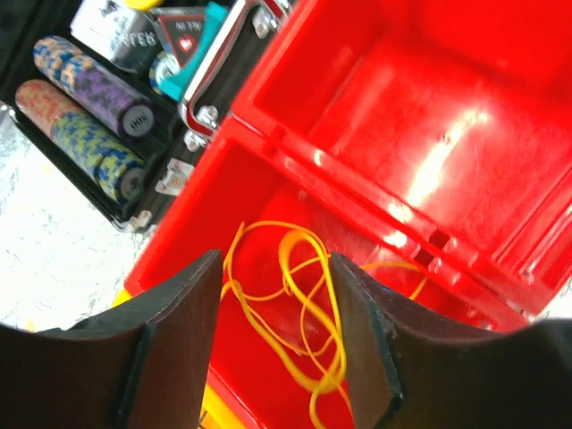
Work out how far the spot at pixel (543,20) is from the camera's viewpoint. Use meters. about 0.153 meters
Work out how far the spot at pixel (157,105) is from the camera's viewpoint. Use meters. about 0.287 meters
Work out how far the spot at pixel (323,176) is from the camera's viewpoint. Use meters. about 0.165 meters
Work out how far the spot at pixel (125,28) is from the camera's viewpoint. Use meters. about 0.301 meters
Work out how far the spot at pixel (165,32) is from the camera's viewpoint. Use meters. about 0.287 meters
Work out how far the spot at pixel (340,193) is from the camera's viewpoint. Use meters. about 0.161 meters
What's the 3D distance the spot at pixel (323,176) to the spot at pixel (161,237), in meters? about 0.100 meters
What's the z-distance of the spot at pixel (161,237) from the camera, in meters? about 0.200 meters
